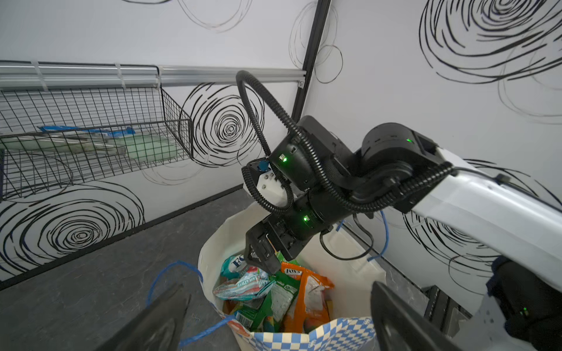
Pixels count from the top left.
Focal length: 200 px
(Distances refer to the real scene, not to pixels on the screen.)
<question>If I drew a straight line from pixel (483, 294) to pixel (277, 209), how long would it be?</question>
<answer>71.3 centimeters.</answer>
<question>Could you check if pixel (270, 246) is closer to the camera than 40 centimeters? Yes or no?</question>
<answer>Yes.</answer>
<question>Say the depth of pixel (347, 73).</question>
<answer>67.0 centimeters.</answer>
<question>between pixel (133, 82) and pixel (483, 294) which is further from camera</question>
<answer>Pixel (483, 294).</answer>
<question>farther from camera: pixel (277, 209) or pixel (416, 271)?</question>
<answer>Pixel (416, 271).</answer>
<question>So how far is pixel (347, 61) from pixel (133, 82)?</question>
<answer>61.8 centimeters.</answer>
